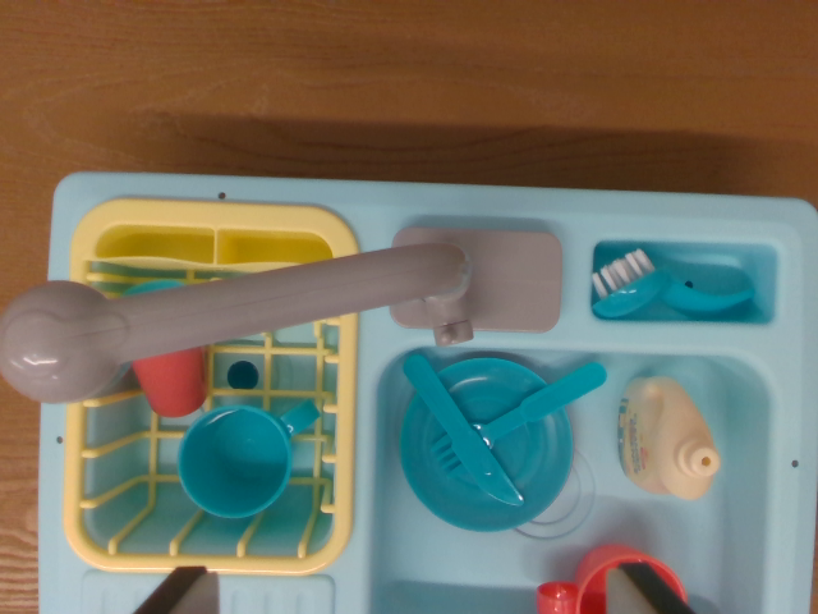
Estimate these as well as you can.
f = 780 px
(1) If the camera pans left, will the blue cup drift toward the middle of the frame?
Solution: yes
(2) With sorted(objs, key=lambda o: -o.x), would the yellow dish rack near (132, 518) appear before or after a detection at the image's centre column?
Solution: after
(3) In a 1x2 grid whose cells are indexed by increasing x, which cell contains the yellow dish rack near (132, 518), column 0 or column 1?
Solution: column 0
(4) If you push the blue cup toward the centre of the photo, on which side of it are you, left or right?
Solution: left
